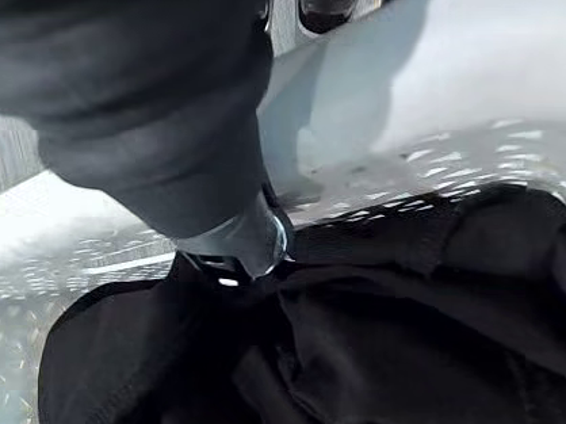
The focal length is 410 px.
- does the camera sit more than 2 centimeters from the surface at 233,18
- yes
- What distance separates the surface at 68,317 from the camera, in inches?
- 6.5 inches
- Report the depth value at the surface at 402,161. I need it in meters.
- 0.078 meters
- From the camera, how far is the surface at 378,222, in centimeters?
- 10.7 centimeters
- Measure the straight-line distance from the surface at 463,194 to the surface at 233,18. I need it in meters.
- 0.075 meters
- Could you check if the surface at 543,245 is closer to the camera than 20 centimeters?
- yes
